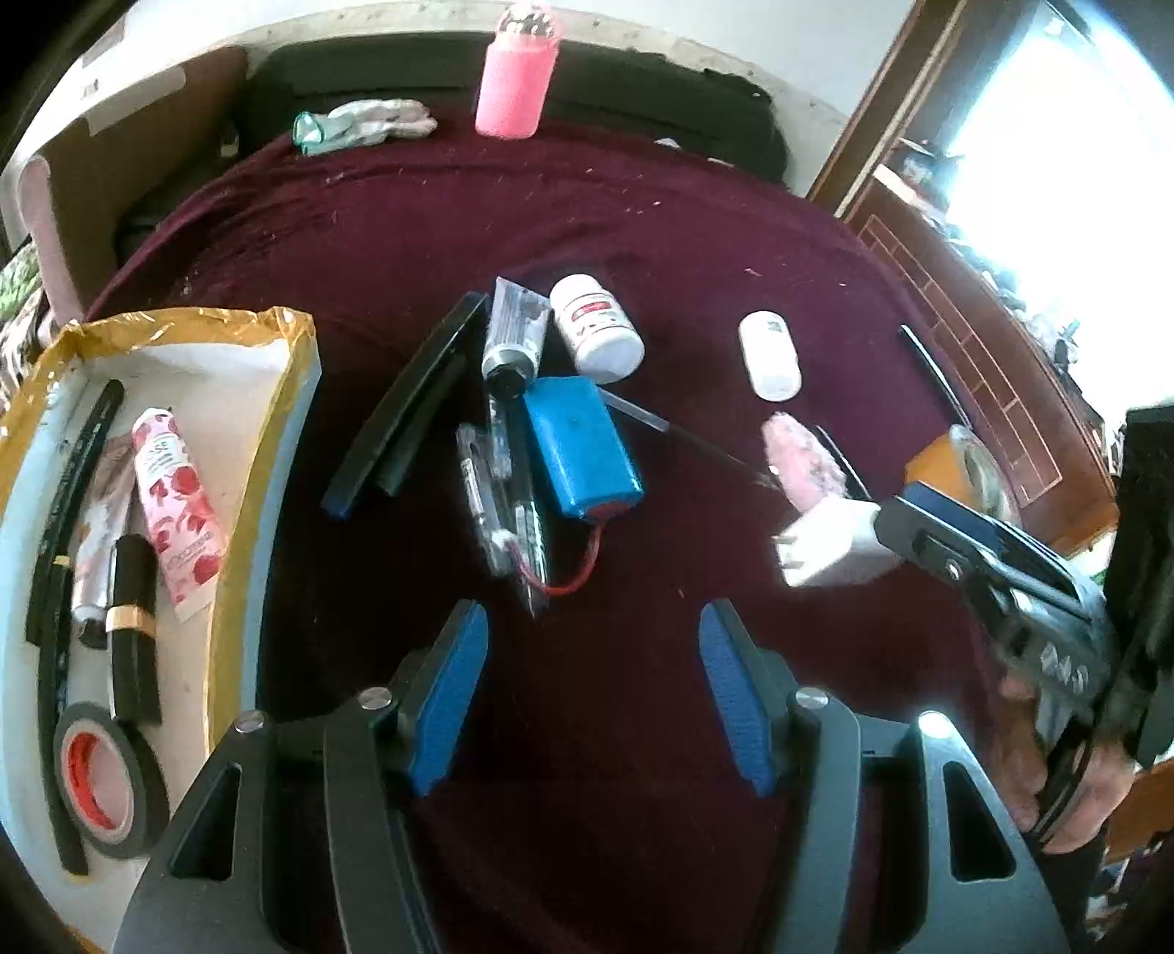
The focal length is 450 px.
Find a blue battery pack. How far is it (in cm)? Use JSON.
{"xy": [583, 453], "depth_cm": 18.3}
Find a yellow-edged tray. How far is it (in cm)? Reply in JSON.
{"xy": [295, 410], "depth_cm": 15.4}
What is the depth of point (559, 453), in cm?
18.1
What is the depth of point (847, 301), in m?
0.394
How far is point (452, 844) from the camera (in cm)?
11.0
